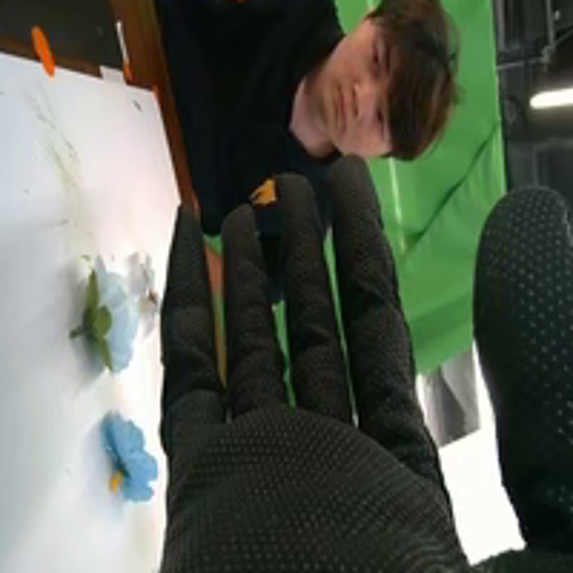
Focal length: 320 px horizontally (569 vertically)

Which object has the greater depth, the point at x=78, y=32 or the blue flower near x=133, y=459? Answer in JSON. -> {"value": "point at x=78, y=32"}
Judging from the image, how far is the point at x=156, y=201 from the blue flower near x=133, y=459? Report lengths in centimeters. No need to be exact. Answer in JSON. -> {"value_cm": 19}
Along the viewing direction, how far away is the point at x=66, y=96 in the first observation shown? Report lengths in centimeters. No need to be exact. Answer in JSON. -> {"value_cm": 25}
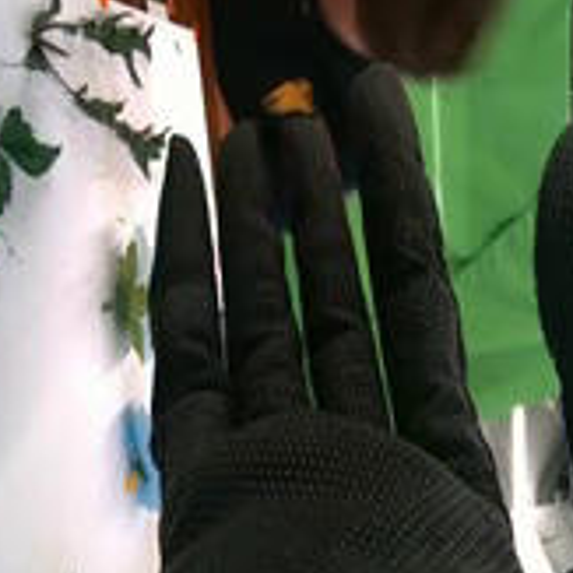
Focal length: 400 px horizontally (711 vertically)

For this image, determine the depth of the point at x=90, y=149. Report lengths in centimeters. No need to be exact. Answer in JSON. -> {"value_cm": 24}
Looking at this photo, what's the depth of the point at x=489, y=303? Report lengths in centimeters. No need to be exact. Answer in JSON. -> {"value_cm": 140}
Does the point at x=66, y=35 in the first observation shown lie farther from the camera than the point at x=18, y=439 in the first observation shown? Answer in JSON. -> {"value": true}
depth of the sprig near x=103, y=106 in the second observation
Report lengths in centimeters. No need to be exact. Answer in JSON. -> {"value_cm": 25}
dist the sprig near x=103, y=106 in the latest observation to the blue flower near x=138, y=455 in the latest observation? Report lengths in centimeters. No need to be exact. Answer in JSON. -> {"value_cm": 13}
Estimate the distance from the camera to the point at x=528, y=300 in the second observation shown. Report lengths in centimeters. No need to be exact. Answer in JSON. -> {"value_cm": 135}
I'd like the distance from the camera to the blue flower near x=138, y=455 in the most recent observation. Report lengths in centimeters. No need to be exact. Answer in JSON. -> {"value_cm": 27}
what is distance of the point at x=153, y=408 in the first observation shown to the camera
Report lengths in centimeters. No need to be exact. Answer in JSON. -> {"value_cm": 30}
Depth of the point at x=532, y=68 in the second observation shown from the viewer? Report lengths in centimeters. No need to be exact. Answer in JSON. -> {"value_cm": 122}
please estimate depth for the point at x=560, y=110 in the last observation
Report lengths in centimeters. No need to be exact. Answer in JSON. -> {"value_cm": 123}
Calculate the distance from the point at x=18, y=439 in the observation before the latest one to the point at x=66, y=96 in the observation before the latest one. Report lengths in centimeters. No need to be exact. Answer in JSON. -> {"value_cm": 16}
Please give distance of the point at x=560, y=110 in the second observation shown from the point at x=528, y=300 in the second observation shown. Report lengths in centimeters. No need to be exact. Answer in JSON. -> {"value_cm": 38}
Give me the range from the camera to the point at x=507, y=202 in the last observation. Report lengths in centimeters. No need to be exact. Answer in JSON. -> {"value_cm": 129}
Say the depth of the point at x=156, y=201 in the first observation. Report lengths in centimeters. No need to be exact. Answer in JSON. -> {"value_cm": 37}
